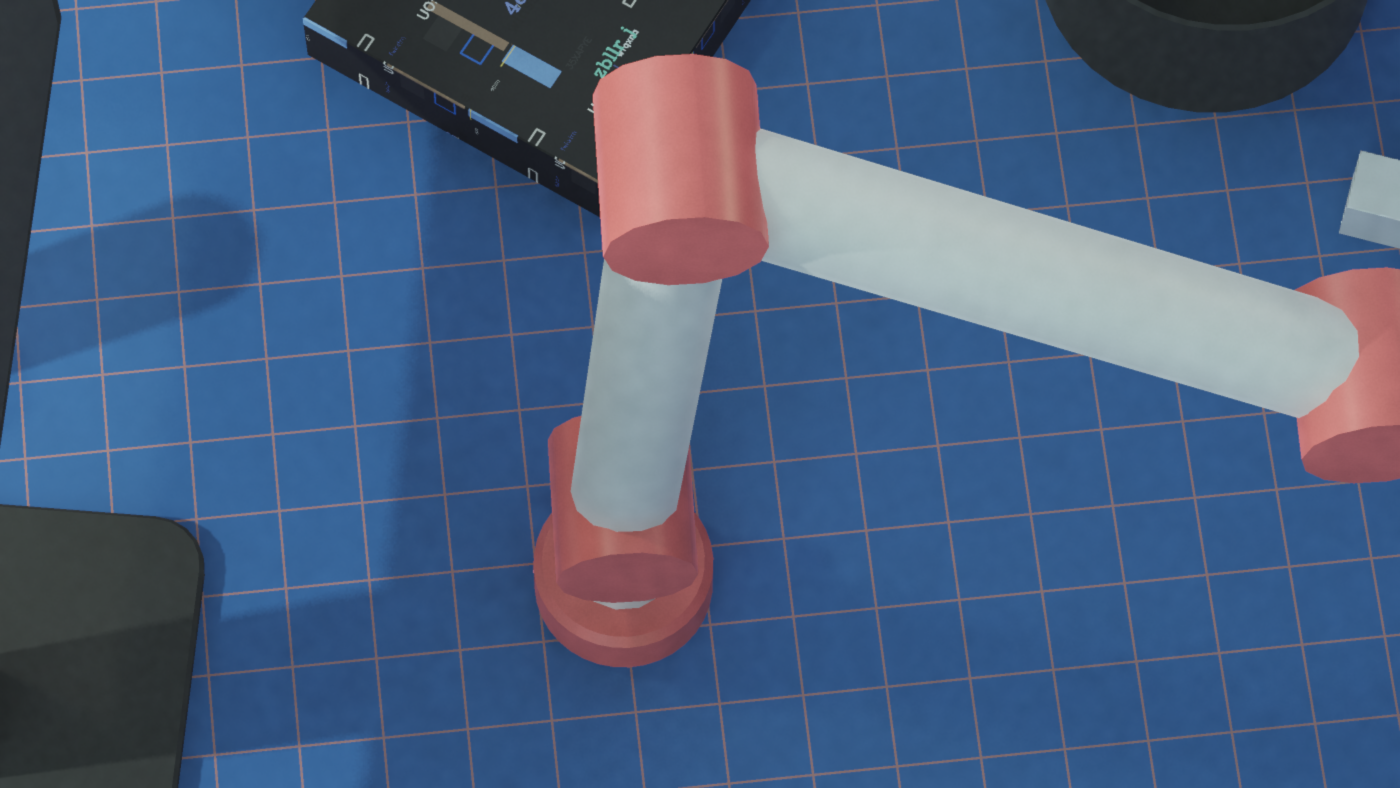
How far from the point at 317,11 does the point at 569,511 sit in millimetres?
328

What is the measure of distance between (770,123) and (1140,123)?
181 millimetres

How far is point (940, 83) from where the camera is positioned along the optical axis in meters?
2.52

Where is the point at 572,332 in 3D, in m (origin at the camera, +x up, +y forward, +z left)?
(0.030, 2.463, 0.061)

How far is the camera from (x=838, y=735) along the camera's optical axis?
2386 mm

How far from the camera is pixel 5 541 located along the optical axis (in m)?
2.41

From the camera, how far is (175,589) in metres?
2.40

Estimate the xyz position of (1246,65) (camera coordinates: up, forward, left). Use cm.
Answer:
(15.8, 246.1, -26.3)

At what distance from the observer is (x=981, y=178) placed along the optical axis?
2496 mm

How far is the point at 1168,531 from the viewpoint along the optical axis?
2.43m

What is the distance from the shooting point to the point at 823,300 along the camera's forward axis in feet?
8.11

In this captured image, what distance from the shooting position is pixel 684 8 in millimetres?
2484

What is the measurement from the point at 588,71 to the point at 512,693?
1.009ft

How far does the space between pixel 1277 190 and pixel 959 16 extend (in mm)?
180

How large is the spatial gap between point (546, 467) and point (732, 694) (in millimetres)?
144

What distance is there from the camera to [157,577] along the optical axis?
2.40m

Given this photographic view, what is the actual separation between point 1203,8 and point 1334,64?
2.76 inches

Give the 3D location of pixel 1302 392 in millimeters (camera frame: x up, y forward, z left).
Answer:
(1, 2070, -244)
